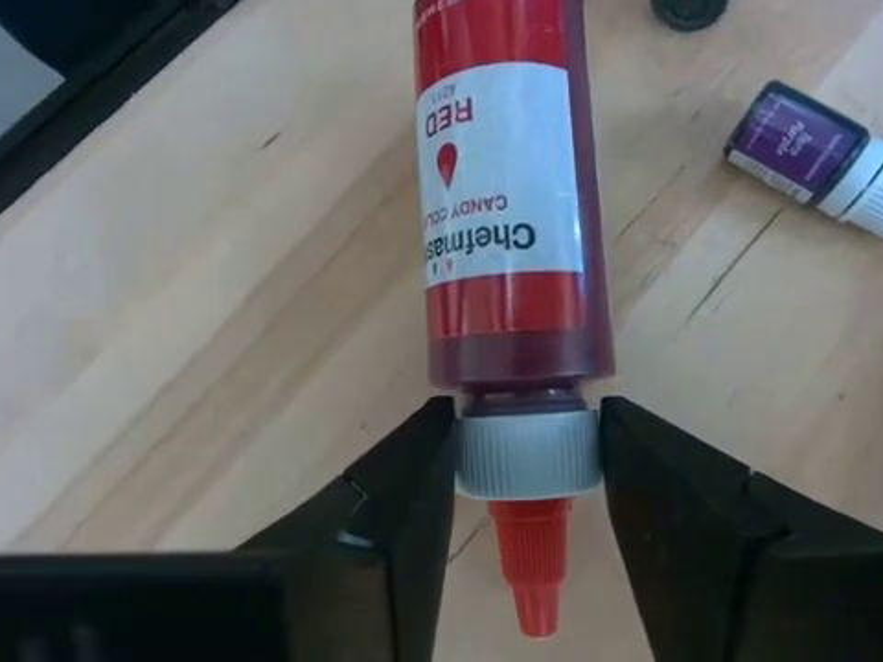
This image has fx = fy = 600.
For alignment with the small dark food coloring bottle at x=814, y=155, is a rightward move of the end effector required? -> yes
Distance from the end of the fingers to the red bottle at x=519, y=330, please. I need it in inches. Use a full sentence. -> Right now, the red bottle at x=519, y=330 is 0.9in from the gripper tips.
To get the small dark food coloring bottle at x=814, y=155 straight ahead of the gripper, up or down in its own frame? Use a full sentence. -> To aim directly at the small dark food coloring bottle at x=814, y=155, the end effector must shift, in its own frame, up.
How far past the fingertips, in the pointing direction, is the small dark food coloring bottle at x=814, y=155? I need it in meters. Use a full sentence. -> The axial distance from the jaws to the small dark food coloring bottle at x=814, y=155 is 0.031m.
